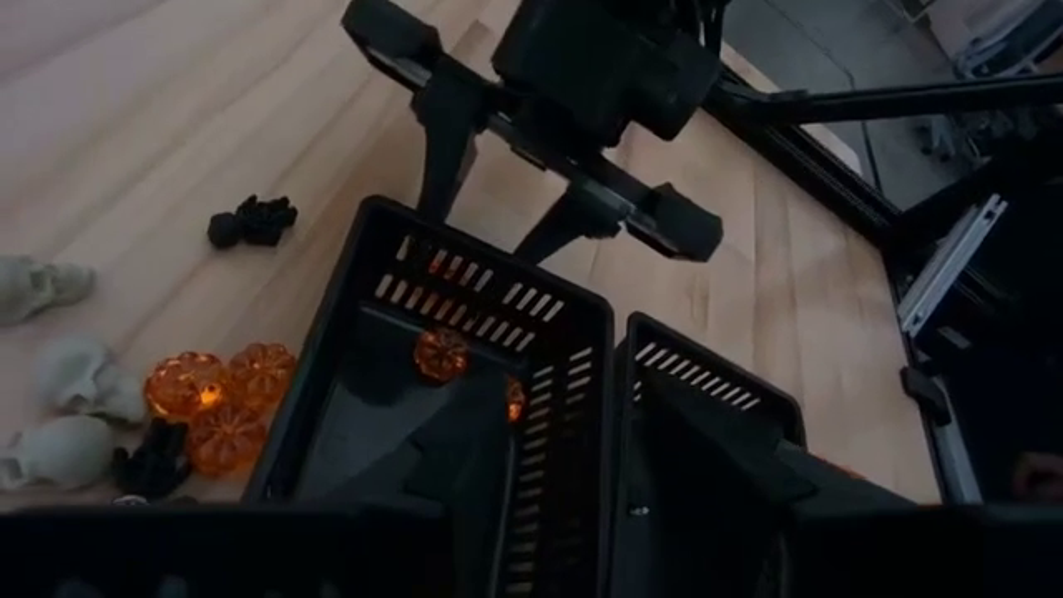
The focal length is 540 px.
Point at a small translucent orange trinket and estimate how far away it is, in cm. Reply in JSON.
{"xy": [440, 351], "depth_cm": 24.0}
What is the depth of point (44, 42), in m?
0.218
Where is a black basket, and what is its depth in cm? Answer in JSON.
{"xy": [422, 279], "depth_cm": 22.9}
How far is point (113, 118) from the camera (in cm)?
21.8
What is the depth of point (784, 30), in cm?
344.2
